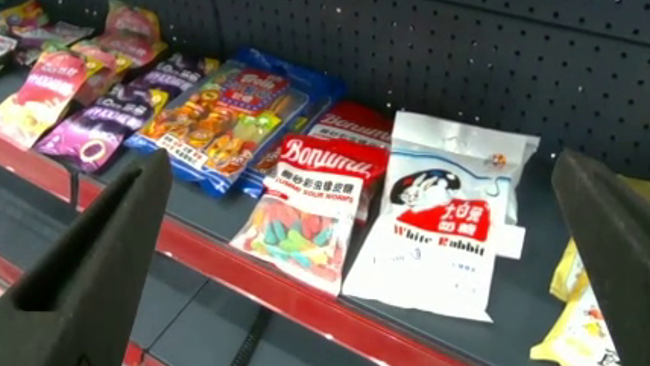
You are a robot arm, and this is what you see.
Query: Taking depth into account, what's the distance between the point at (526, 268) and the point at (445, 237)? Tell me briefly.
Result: I get 9.3 cm.
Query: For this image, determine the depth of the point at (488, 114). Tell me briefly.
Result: The camera is 62.5 cm from the point at (488, 114).
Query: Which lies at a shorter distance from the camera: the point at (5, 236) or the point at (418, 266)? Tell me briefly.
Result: The point at (418, 266), I think.
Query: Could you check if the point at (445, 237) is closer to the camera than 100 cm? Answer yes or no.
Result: Yes.
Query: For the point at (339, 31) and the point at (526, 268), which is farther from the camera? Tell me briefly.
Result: I'd go with the point at (339, 31).
